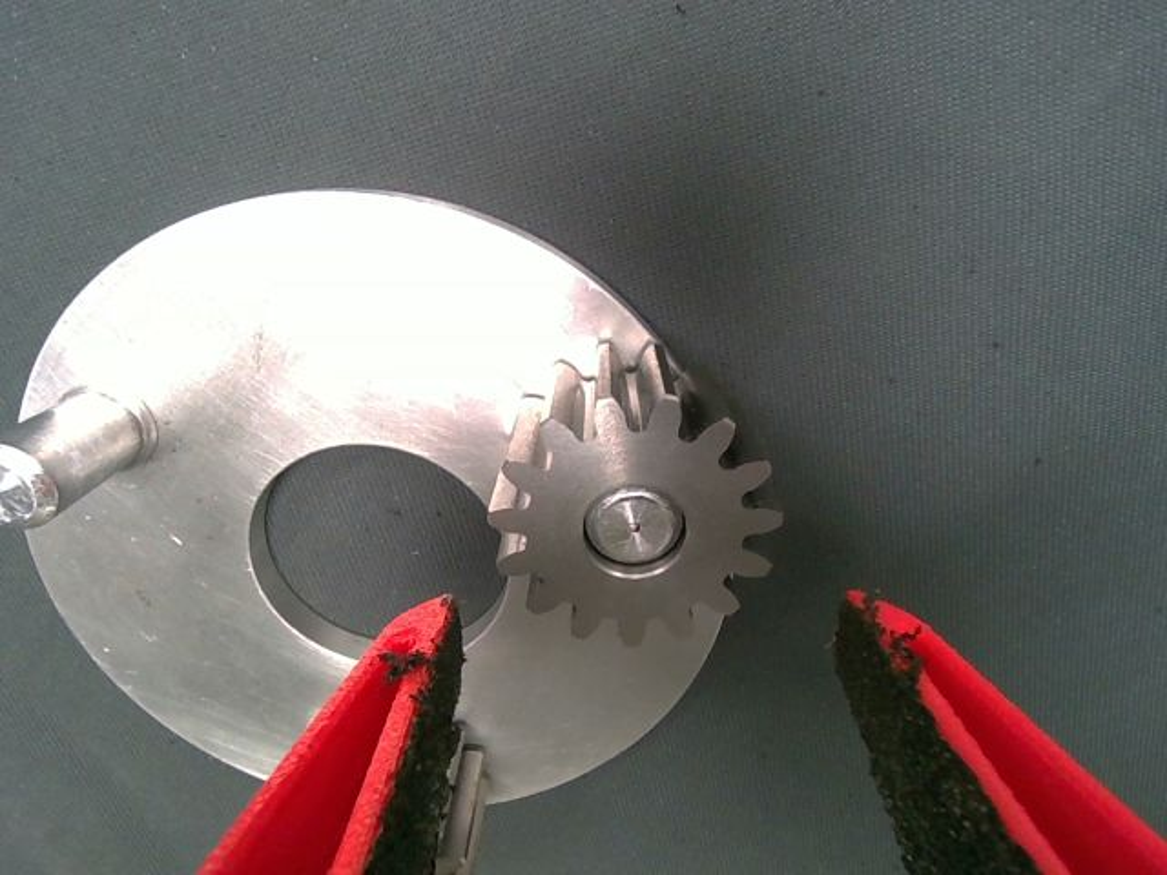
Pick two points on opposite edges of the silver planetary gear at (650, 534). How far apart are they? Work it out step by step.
Real size ≈ 4.6 cm
Endpoints: (526, 407), (727, 613)
Size in the image = √((727 − 526)² + (613 − 407)²) = 288 px
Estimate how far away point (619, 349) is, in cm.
11.6
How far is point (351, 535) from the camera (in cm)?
14.0
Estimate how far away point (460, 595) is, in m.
0.146
